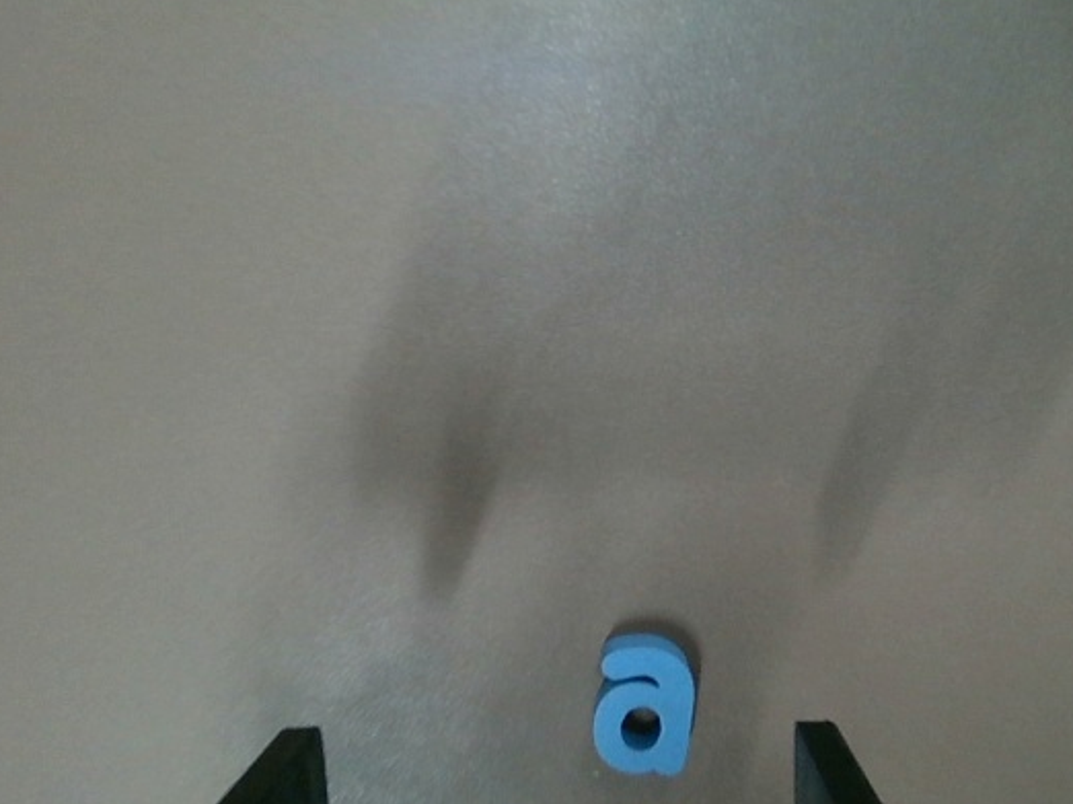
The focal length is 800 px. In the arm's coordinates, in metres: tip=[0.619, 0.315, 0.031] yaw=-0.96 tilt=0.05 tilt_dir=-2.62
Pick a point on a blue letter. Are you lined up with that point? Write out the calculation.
Blue letter: at (648, 689)
Going straight down, the gripper lands at: (570, 664)
Gap right in the image ≈ 0.019 m
Gap up in the image ≈ -0.004 m
Image right, in the arm's axes = (cos(yaw), sin(yaw)) = (cos(-0.96), sin(-0.96)) = (0.574, -0.819)
Image up, in the arm's axes = (-sin(yaw), cos(yaw)) = (0.819, 0.574)
Move = gap right × image right + gap up × image up = 0.019 × (0.574, -0.819) + (-0.004) × (0.819, 0.574) = (0.008, -0.018) m
New position = tip + move = (0.619, 0.315) + (0.008, -0.018) = (0.627, 0.297) m
Length of the move = √(0.008² + (-0.018)²) = 0.01970 m
Lined up (within 0.02 m)? 0.01970 < 0.02, so yes
